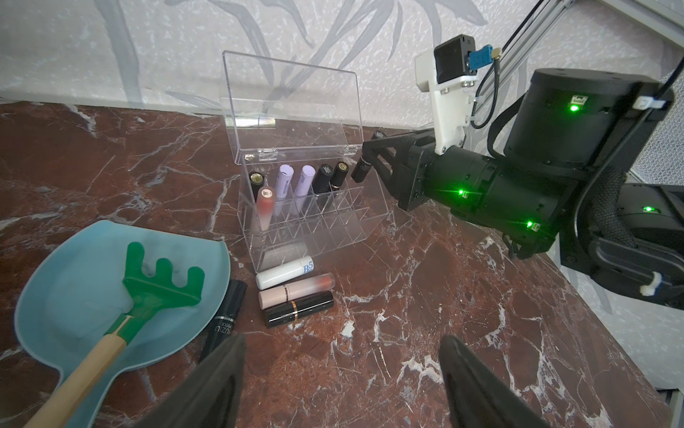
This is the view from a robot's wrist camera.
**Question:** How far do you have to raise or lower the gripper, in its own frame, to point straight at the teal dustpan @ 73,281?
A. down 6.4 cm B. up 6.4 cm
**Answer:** A

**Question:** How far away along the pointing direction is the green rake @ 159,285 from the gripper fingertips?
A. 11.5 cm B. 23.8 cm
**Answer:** A

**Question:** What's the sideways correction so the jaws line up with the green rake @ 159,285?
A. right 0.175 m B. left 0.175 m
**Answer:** B

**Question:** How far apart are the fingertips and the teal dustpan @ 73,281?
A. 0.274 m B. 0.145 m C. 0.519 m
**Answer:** A

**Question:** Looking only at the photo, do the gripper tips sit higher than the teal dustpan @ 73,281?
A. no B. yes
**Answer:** A

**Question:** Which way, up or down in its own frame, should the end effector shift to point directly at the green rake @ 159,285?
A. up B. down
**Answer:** B

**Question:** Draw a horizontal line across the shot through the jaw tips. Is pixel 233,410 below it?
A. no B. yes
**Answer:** B

